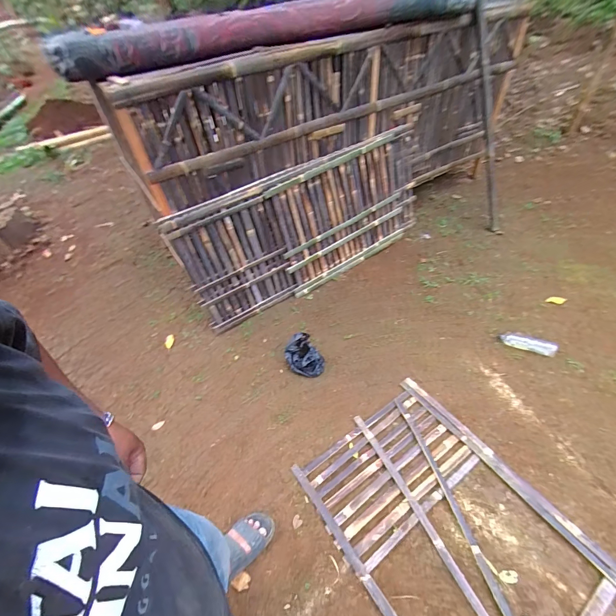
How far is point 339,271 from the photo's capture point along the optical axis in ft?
6.57

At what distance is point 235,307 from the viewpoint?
1783 millimetres

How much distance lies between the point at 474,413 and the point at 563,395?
408 mm

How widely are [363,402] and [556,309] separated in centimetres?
119.5

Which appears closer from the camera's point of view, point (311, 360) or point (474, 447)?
point (474, 447)

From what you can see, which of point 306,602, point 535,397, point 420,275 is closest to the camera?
point 306,602

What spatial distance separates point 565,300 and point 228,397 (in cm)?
184.8

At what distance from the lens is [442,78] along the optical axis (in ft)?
6.20

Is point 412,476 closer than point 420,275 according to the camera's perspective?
Yes

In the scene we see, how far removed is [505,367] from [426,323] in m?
0.41

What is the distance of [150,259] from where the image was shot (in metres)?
2.43

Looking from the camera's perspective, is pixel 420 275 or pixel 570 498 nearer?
pixel 570 498

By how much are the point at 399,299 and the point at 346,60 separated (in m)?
1.21

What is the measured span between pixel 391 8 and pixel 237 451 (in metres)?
2.19

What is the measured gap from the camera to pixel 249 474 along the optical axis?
1249 mm

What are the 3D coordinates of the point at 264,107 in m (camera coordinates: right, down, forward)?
(-0.223, -1.033, 1.630)

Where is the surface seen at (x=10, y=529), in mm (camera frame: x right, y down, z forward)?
(-139, 104, 148)

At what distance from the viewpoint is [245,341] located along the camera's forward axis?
1.73m

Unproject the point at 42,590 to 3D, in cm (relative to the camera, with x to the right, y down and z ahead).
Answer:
(-12.4, 13.2, 14.8)

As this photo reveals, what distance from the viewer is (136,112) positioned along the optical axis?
1.19m

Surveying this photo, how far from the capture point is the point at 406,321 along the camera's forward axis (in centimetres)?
171.3

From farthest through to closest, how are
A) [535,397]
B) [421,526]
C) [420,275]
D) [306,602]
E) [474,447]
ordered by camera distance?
[420,275], [535,397], [474,447], [421,526], [306,602]

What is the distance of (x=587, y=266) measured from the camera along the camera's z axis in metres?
1.90
